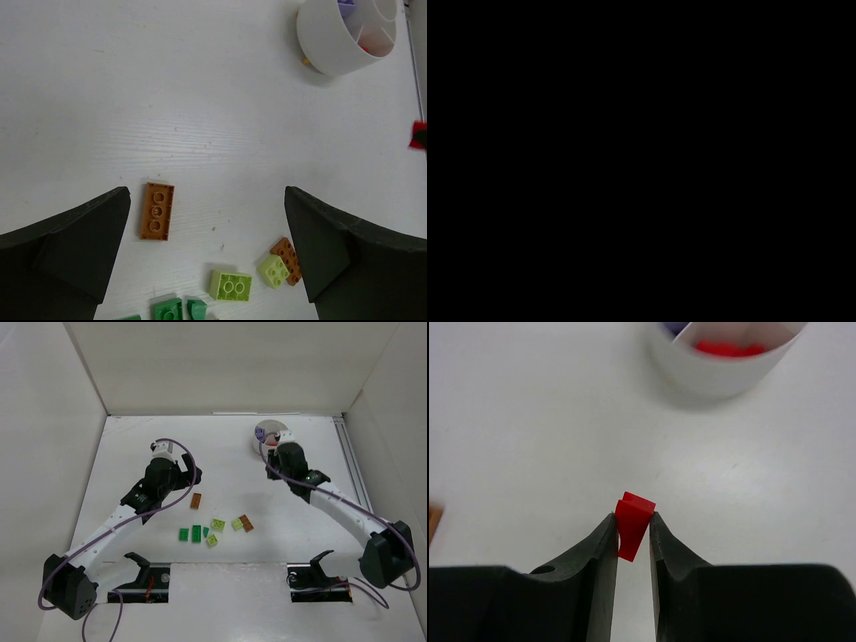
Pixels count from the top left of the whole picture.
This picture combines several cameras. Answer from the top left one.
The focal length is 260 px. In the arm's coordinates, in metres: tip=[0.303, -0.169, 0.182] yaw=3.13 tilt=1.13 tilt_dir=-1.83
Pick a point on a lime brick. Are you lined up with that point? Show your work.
Lime brick: at (230, 285)
Going straight down, the gripper lands at: (144, 202)
Gap right in the picture ≈ 0.106 m
Gap up in the picture ≈ -0.101 m
Picture right, in the arm's axes = (cos(yaw), sin(yaw)) = (cos(3.13), sin(3.13)) = (-1.000, 0.012)
Picture up, in the arm's axes = (-sin(yaw), cos(yaw)) = (-0.012, -1.000)
Move = gap right · picture right + gap up · picture up = 0.106 · (-1.000, 0.012) + (-0.101) · (-0.012, -1.000) = (-0.105, 0.102) m
Goal = tip + move = (0.303, -0.169) + (-0.105, 0.102) = (0.198, -0.067) m
Distance to move = √((-0.105)² + 0.102²) = 0.146 m
Lined up (within 0.02 m)? 0.146 ≥ 0.02, so no
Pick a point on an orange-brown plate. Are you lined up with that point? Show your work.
Orange-brown plate: at (157, 211)
Going straight down, the gripper lands at: (144, 202)
Gap right in the picture ≈ 0.016 m
Gap up in the picture ≈ -0.010 m
Picture right, in the arm's axes = (cos(yaw), sin(yaw)) = (cos(3.13), sin(3.13)) = (-1.000, 0.012)
Picture up, in the arm's axes = (-sin(yaw), cos(yaw)) = (-0.012, -1.000)
Move = gap right · picture right + gap up · picture up = 0.016 · (-1.000, 0.012) + (-0.010) · (-0.012, -1.000) = (-0.016, 0.010) m
Goal = tip + move = (0.303, -0.169) + (-0.016, 0.010) = (0.287, -0.159) m
Distance to move = √((-0.016)² + 0.010²) = 0.019 m
Lined up (within 0.02 m)? 0.019 < 0.02, so yes
